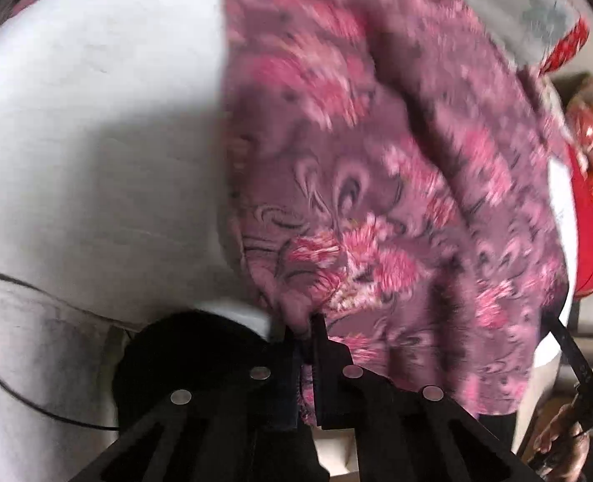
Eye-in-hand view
depth of the surface at (393,94)
approximately 6.5 in
Find a pink-and-purple patterned garment and give the pixel.
(383,179)
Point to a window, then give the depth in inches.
No window in view, so I can't say.
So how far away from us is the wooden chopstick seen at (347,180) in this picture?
I can't answer that: there isn't a wooden chopstick in the photo.
